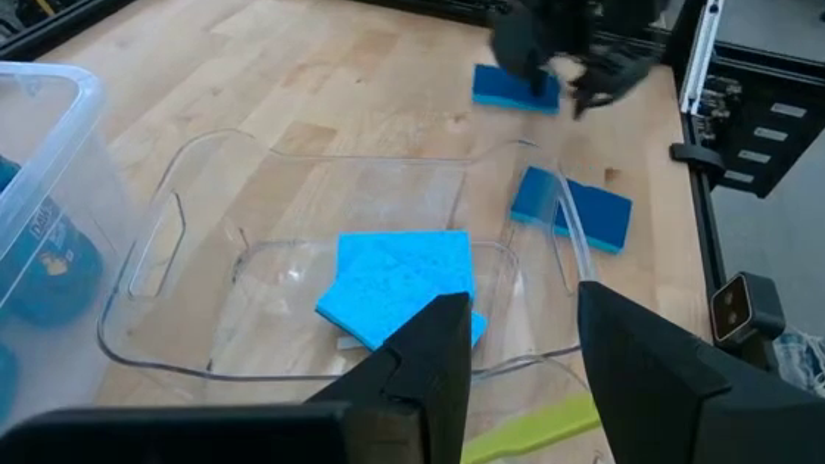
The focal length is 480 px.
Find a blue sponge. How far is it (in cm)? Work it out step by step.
Pixel: (498, 90)
Edges: (473, 83), (559, 95)
Apparent size = sqrt((559 - 473)^2 + (95 - 83)^2) = 87 px
Real size: about 10.3 cm
Distance from the camera = focal length * real size / apparent size = 480 * 10.3 / 87 = 56.8 cm
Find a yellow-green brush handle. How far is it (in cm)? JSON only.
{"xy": [564, 419], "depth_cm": 22.0}
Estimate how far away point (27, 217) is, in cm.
22.2
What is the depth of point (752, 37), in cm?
266.8
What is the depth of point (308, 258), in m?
0.389
